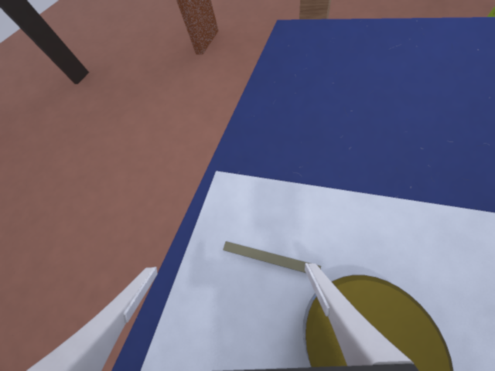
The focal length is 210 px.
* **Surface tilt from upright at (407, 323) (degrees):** 90 degrees
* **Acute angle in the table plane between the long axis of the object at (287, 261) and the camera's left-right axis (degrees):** 16 degrees
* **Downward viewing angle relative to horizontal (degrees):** 60 degrees
